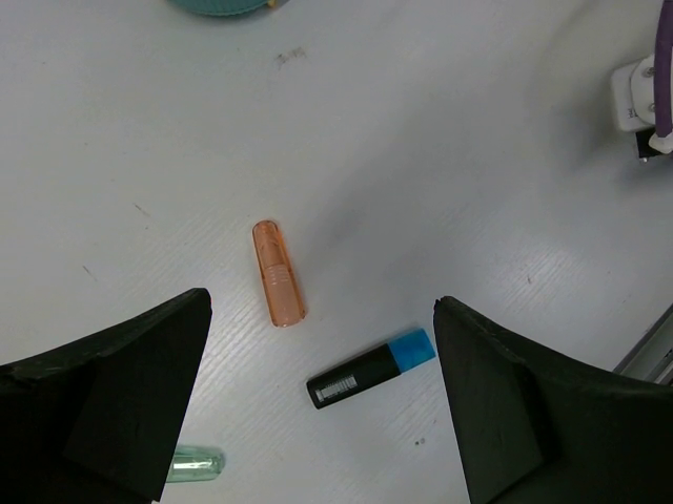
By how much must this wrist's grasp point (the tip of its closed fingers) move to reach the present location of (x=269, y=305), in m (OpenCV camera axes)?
(-0.047, 0.022, 0.178)

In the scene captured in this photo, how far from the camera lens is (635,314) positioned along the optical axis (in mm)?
357

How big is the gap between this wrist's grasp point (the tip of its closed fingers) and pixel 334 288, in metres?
0.190

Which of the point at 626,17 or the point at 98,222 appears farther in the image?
the point at 626,17

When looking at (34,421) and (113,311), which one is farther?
(113,311)

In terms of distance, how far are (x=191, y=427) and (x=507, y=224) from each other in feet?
1.016

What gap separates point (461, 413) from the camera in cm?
11.7

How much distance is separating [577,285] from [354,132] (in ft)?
0.759

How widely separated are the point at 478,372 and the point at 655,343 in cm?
35.7

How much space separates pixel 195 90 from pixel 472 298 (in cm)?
28.7

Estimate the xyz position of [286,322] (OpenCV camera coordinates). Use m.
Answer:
(-0.039, 0.053, 0.326)

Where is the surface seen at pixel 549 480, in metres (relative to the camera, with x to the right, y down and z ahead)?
(0.037, 0.039, 0.070)

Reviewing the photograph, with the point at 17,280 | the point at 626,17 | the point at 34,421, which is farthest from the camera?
the point at 626,17

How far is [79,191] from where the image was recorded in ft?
1.072

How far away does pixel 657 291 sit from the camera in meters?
0.358

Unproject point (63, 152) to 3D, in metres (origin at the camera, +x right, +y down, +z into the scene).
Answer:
(-0.218, -0.082, 0.326)

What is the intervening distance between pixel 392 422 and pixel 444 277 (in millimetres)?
128

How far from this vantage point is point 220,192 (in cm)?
33.4

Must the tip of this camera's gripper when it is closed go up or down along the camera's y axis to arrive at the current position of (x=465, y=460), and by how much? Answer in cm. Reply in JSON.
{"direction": "down", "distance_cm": 4.0}

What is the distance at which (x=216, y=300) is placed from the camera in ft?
1.090

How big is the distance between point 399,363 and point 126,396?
25.9cm

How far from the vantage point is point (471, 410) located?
4.27 inches

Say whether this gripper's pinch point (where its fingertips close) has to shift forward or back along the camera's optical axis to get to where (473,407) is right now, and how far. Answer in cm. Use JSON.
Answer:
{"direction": "back", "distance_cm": 4.3}

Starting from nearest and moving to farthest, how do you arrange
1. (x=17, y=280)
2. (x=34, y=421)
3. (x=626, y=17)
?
(x=34, y=421) → (x=17, y=280) → (x=626, y=17)

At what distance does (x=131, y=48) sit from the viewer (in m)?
0.332

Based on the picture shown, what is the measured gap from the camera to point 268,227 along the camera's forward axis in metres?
0.329
